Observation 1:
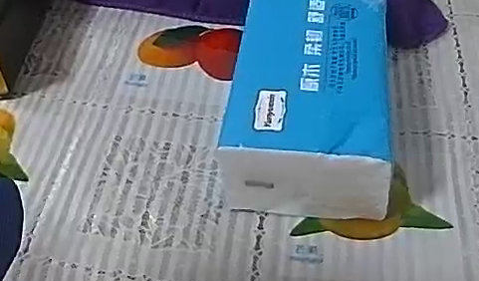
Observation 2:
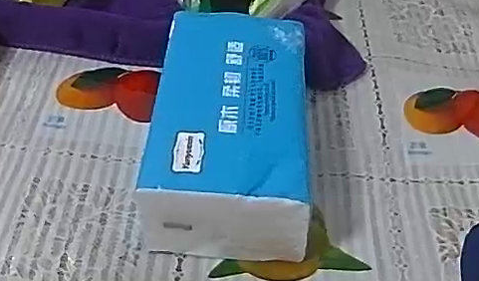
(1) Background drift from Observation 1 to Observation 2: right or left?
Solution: left
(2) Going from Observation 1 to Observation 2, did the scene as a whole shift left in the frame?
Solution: yes
